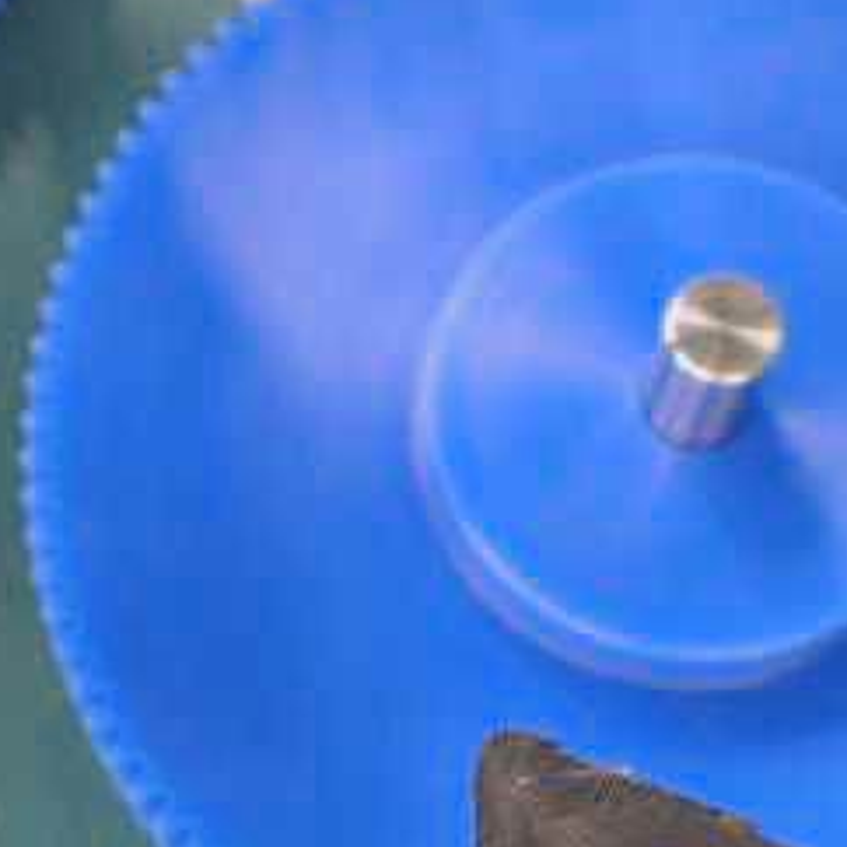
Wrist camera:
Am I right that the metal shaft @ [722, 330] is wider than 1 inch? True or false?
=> false
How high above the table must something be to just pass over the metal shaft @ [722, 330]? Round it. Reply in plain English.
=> It reaches 3 inches.
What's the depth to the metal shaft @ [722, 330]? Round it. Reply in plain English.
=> Roughly 9 inches from the viewpoint.
